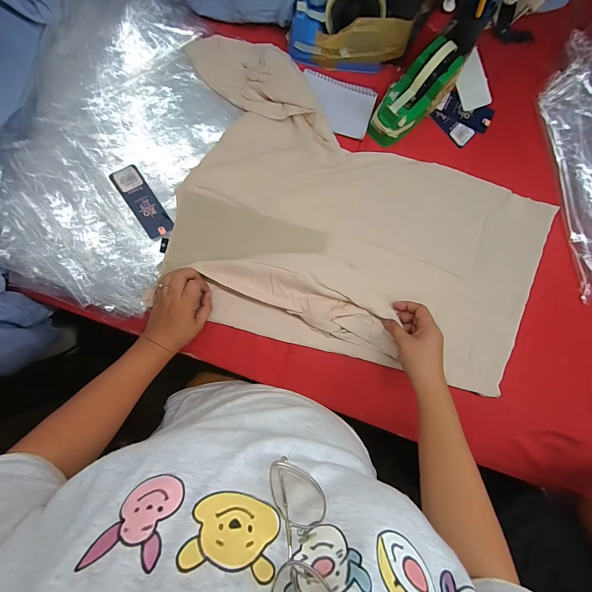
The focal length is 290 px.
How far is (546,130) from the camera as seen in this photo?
507mm

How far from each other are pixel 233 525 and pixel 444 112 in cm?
65.2

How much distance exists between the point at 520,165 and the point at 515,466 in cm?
59.3

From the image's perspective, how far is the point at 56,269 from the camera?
0.447 m

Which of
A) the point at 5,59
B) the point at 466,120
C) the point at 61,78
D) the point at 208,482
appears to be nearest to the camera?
the point at 208,482

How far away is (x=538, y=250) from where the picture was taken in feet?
1.743

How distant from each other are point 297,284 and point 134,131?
1.207ft

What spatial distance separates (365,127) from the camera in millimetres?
501

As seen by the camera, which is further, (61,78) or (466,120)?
(466,120)

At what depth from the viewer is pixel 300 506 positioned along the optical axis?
216 millimetres

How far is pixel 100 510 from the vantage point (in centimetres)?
18.1

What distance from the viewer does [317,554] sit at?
190 millimetres

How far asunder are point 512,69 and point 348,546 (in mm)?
740

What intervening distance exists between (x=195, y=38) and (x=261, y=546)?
657 mm

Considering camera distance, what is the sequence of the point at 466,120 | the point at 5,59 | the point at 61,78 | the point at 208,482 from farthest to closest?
the point at 466,120
the point at 61,78
the point at 5,59
the point at 208,482

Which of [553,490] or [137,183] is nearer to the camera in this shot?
[137,183]

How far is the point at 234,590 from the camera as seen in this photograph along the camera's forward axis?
0.521 feet

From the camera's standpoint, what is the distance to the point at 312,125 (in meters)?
0.493

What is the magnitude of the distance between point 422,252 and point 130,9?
2.005 ft

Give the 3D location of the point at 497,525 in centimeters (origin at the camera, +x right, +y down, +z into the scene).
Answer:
(23.6, 27.0, 33.9)

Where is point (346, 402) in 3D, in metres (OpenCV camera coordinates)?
(0.096, 0.200, 0.544)

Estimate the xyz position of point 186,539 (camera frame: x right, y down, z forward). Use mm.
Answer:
(-64, 143, 169)

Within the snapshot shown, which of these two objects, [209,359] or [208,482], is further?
[209,359]
